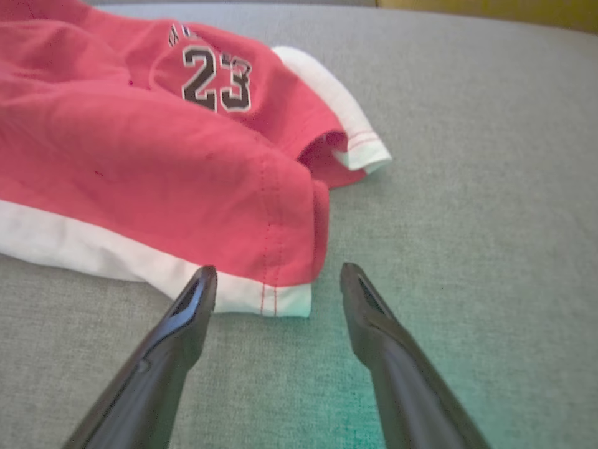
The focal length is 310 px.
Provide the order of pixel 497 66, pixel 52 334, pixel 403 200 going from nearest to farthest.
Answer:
pixel 52 334 < pixel 403 200 < pixel 497 66

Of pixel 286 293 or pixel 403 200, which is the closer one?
pixel 286 293

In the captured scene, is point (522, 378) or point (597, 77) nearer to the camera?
point (522, 378)

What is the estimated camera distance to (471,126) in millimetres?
194

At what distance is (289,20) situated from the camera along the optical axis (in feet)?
0.888

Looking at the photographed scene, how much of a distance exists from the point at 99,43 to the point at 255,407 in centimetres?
19.4

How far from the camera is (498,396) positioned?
0.114 meters

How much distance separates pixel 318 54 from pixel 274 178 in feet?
0.522

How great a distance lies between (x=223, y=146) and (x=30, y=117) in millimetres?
79

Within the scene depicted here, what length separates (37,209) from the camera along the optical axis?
0.128 meters

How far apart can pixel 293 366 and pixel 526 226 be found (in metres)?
0.131

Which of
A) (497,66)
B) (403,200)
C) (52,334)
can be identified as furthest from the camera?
(497,66)

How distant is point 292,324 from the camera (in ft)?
0.395

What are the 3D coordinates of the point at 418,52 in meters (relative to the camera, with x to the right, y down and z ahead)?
(0.089, -0.128, 0.246)

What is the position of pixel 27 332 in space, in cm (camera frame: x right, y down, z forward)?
(-11.0, 4.3, 11.0)

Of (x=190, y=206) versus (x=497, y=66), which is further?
(x=497, y=66)

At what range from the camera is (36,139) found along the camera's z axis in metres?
0.121

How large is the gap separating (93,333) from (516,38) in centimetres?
38.3

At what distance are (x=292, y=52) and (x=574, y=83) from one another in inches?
8.54

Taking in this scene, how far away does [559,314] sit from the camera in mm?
132

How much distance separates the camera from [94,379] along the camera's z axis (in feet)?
0.341

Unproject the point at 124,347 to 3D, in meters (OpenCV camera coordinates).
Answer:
(-0.068, 0.048, 0.110)

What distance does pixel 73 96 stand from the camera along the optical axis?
0.114 meters
